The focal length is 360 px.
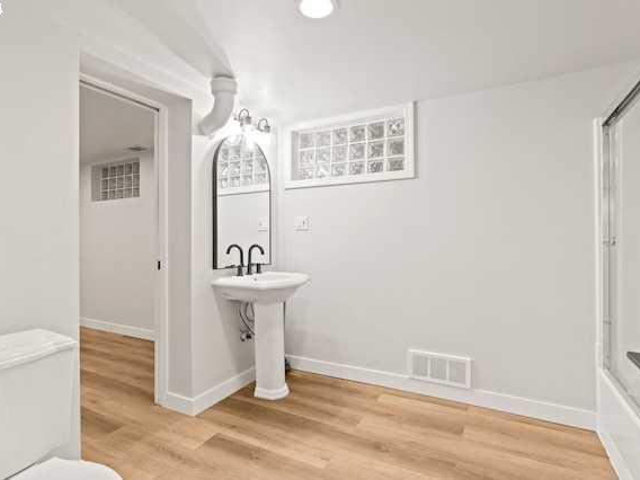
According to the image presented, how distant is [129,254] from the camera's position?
4.21 meters

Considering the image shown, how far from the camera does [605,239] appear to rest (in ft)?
6.66

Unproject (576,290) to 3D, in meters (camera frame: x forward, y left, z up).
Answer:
(2.20, -1.53, -0.30)

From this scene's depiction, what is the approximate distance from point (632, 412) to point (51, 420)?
2.30 metres

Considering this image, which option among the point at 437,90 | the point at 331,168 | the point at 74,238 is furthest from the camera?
the point at 331,168

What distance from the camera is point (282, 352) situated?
2588mm

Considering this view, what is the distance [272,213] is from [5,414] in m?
2.18

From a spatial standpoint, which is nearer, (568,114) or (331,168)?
(568,114)

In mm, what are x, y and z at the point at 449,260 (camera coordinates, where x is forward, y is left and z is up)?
(2546, -899, -146)

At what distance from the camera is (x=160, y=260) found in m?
2.40

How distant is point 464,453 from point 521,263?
3.89 ft

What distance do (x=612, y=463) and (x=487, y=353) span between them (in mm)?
781

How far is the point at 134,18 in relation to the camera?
1.62 m

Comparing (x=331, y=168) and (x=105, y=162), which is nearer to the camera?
(x=331, y=168)

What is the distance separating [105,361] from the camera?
328 centimetres

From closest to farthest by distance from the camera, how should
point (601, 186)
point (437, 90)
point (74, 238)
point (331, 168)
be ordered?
point (74, 238) < point (601, 186) < point (437, 90) < point (331, 168)

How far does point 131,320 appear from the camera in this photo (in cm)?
417

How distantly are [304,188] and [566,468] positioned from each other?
2395mm

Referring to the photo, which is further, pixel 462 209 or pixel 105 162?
pixel 105 162

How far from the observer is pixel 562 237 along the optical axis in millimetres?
2229

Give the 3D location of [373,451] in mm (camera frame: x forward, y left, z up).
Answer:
(1917, -281, -1117)

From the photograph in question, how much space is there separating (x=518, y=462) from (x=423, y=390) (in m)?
0.82

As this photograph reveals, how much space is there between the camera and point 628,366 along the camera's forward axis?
1765 millimetres
